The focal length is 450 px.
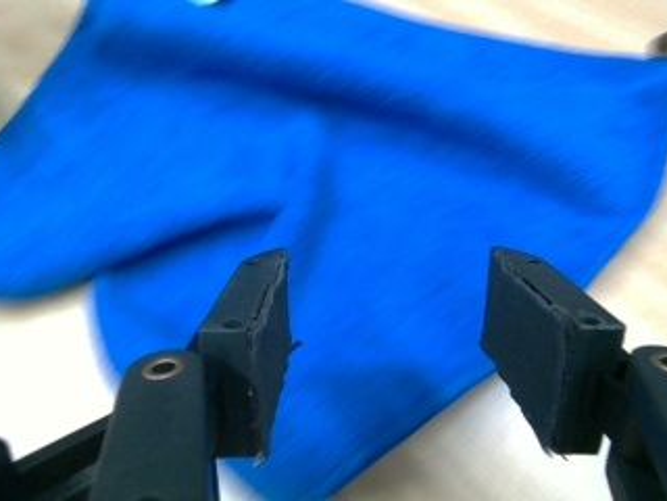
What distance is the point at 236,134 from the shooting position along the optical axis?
225mm

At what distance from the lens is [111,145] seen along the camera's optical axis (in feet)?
0.75

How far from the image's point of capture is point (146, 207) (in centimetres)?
20.6

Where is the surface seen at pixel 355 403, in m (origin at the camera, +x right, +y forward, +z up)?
(0.008, 0.154, -0.052)

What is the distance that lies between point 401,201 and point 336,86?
6.7 cm

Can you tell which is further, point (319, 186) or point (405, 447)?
point (319, 186)

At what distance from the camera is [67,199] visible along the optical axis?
0.700 feet

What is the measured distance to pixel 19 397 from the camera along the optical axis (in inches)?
6.58

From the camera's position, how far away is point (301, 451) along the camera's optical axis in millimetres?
147

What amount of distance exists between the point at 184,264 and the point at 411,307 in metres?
0.09

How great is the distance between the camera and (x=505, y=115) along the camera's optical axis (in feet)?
0.66

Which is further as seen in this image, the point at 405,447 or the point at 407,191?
the point at 407,191

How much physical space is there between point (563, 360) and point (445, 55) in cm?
20.2

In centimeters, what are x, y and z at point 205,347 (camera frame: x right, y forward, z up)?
(-1.9, 7.0, -1.5)

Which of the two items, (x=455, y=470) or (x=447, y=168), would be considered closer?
(x=455, y=470)

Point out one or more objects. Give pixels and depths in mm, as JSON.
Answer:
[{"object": "cloth", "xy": [378, 178], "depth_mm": 203}]

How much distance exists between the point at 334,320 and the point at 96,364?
90 millimetres

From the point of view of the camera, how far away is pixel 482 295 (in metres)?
0.17
